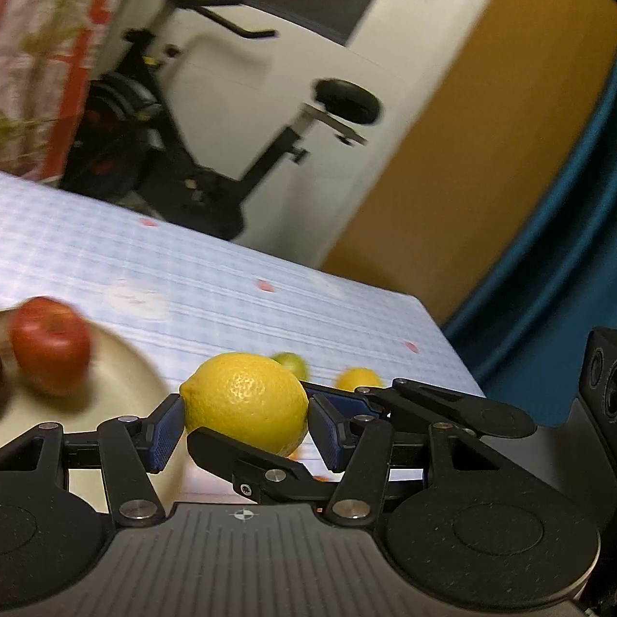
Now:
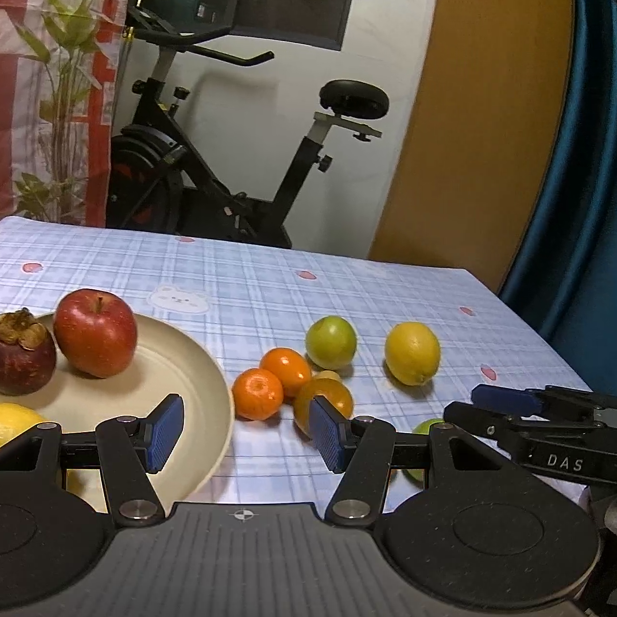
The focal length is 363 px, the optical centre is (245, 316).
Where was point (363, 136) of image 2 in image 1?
[345, 139]
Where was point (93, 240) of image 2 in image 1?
[51, 207]
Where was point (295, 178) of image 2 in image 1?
[264, 162]
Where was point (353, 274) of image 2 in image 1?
[309, 290]
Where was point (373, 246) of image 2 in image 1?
[330, 253]
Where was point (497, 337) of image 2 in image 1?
[436, 379]
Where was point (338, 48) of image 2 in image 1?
[343, 43]
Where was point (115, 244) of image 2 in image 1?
[74, 217]
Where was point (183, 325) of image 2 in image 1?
[136, 334]
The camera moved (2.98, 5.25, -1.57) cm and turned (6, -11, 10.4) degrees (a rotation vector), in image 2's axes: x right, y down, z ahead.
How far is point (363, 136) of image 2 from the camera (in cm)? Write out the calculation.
In image 1: (345, 139)
Lens distortion: too large to triangulate
Depth by eye ≈ 91.8 cm
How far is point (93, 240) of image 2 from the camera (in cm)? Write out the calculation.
In image 1: (51, 207)
Lens distortion: too large to triangulate
Depth by eye ≈ 46.7 cm
